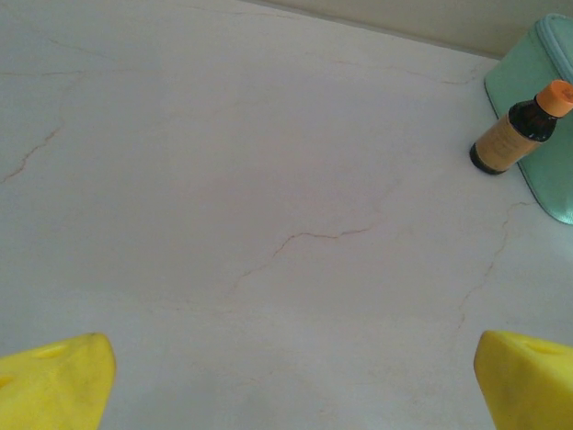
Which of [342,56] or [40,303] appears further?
[342,56]

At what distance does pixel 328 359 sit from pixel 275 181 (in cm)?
15.1

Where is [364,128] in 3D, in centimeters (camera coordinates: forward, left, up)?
(37.1, -8.0, 8.9)

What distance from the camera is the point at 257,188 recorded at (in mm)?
309

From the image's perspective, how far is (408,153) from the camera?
1.208ft

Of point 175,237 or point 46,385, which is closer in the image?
point 46,385

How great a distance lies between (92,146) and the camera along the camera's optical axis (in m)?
0.292

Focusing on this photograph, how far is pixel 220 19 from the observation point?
0.395 metres

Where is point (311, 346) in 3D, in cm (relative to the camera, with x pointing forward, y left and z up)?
(26.0, -1.8, -9.5)

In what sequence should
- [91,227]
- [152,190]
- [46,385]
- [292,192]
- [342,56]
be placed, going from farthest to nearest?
[342,56], [292,192], [152,190], [91,227], [46,385]

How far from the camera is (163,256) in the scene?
265mm

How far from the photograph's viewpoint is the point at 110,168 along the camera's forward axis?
286 millimetres

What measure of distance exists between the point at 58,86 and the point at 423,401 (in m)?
0.389

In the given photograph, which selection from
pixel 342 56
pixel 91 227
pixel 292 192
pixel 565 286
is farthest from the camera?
pixel 342 56

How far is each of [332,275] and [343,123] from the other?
6.38 inches

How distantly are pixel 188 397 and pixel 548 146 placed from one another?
15.75 inches

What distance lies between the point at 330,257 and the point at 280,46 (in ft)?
0.809

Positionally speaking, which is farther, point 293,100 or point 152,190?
point 293,100

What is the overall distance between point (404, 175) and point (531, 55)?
20.3 cm

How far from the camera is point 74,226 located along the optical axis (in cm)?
26.0

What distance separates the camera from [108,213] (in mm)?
270

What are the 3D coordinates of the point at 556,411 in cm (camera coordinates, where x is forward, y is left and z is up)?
(6.6, -5.0, -3.6)

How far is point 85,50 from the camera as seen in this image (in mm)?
333
